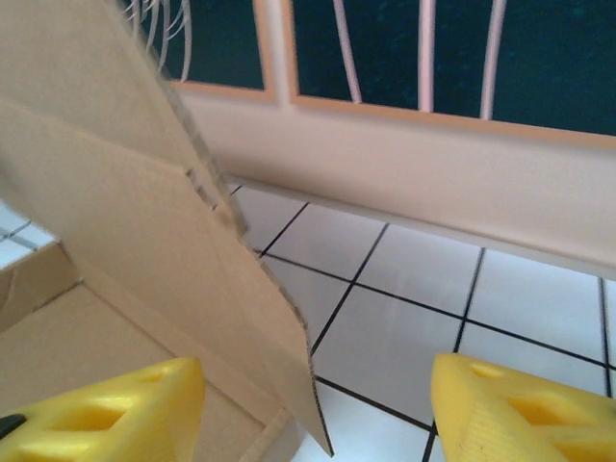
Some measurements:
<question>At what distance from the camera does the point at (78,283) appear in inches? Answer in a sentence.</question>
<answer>The point at (78,283) sits about 14.7 inches away.</answer>
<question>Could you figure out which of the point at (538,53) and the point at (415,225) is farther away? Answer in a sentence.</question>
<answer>It's the point at (415,225).</answer>
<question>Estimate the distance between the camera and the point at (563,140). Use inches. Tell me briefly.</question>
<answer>Close to 12.9 inches.</answer>
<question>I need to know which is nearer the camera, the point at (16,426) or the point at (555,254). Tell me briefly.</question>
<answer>Going with the point at (16,426).</answer>
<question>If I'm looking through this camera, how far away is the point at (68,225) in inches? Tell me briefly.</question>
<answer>10.5 inches or so.</answer>
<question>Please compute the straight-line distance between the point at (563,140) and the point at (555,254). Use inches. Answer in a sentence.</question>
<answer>I'd say 4.3 inches.</answer>
